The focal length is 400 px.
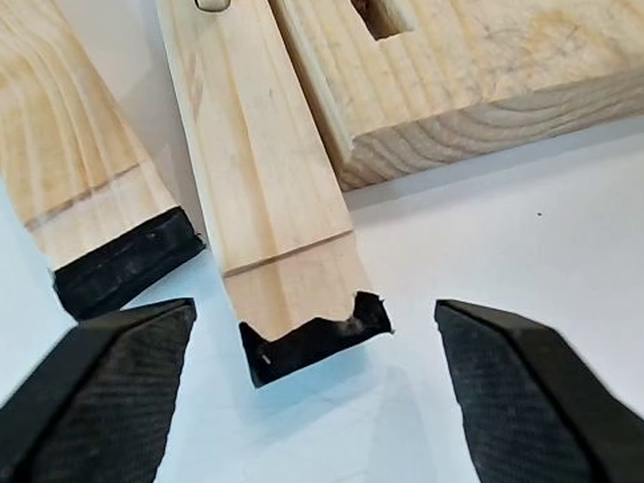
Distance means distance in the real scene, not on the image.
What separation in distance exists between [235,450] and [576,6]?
170 millimetres

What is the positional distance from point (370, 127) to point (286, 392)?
76 millimetres

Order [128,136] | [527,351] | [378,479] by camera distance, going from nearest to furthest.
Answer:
[527,351]
[378,479]
[128,136]

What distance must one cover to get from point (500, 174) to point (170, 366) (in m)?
0.12

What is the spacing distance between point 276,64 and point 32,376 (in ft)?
0.36

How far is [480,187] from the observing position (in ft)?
0.45

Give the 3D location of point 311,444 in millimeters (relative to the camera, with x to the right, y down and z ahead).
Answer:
(-3, 52, 99)

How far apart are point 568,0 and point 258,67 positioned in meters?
0.10

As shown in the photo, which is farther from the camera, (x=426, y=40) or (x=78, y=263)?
(x=426, y=40)

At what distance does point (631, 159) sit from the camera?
14.5 centimetres

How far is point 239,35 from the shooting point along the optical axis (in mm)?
137

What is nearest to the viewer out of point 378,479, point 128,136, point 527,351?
point 527,351

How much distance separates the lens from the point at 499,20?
5.35 inches

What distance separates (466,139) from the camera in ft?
0.43

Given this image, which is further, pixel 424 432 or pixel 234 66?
pixel 234 66

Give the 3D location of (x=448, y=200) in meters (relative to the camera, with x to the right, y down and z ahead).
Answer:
(0.041, -0.013, 0.135)

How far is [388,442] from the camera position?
0.327 ft

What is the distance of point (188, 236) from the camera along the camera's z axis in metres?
0.11

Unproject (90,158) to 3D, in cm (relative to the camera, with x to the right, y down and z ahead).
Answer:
(-6.7, -2.4, 11.8)

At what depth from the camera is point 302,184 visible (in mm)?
114

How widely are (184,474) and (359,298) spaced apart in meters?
0.06

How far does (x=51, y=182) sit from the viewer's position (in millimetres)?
113

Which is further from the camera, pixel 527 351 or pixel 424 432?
pixel 424 432
